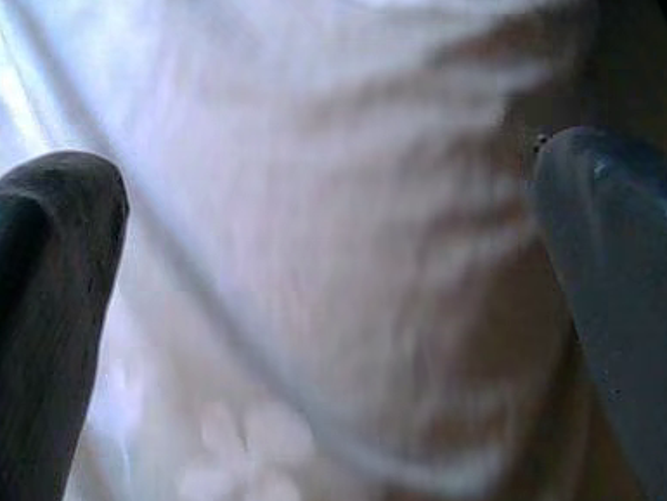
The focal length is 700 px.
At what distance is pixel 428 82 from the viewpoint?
262 millimetres

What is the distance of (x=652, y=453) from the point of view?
73 mm

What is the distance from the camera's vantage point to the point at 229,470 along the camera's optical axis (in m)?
0.196

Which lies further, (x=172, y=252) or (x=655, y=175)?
(x=172, y=252)

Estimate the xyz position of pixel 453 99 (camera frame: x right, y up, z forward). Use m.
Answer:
(0.044, 0.055, 0.256)

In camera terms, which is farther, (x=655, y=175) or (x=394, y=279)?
(x=394, y=279)

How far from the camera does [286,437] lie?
0.199 m

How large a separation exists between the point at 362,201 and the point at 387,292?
0.116ft

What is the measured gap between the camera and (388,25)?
280 millimetres

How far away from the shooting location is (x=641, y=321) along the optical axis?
0.241ft

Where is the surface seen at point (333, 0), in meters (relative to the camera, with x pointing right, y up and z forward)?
(0.000, 0.104, 0.292)

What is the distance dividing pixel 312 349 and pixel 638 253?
0.147m

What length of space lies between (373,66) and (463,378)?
12.8cm

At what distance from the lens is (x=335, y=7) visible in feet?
0.953

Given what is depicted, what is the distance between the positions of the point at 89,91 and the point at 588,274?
0.868 feet

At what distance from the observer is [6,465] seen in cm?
6.2

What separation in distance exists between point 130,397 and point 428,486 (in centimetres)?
9.3

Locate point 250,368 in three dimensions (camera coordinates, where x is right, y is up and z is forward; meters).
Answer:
(-0.025, -0.036, 0.212)

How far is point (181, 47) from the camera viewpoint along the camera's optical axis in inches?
11.77

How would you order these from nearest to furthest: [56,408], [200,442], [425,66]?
[56,408]
[200,442]
[425,66]

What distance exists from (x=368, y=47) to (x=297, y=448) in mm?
159

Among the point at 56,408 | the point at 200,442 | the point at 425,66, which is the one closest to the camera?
the point at 56,408
